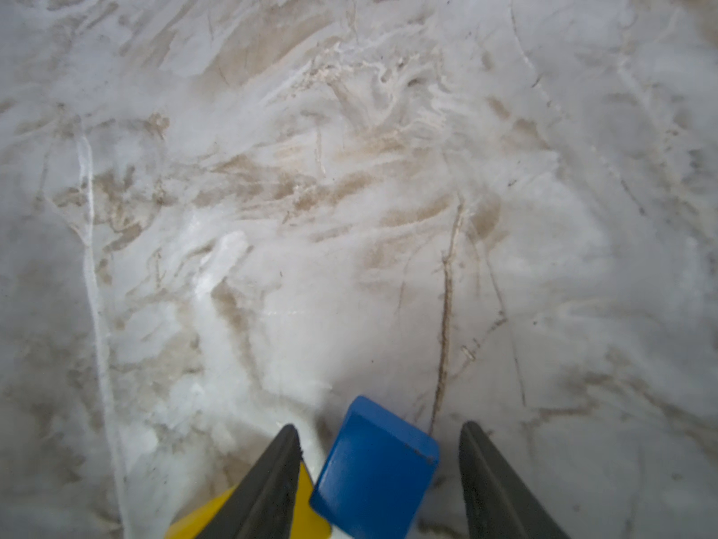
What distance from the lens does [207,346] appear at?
0.125 m

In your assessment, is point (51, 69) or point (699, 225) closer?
point (699, 225)

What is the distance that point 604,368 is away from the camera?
0.089m

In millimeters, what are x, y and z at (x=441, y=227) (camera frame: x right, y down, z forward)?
(30, -14, 107)

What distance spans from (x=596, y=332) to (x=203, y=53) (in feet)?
0.633

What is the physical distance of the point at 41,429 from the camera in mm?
139

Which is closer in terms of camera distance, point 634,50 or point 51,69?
point 634,50

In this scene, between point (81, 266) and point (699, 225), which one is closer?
point (699, 225)

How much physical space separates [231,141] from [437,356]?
11.9cm

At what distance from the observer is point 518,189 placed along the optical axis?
0.336 ft

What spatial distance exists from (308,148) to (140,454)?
0.131m

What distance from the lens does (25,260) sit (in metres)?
0.154

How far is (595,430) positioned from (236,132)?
16.8 cm

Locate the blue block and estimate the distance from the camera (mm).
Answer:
(376, 470), 88 mm

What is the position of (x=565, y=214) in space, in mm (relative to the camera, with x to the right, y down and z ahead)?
(70, -17, 98)

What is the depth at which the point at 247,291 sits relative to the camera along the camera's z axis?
0.124m

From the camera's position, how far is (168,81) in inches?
5.82

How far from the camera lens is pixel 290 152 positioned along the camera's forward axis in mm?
127
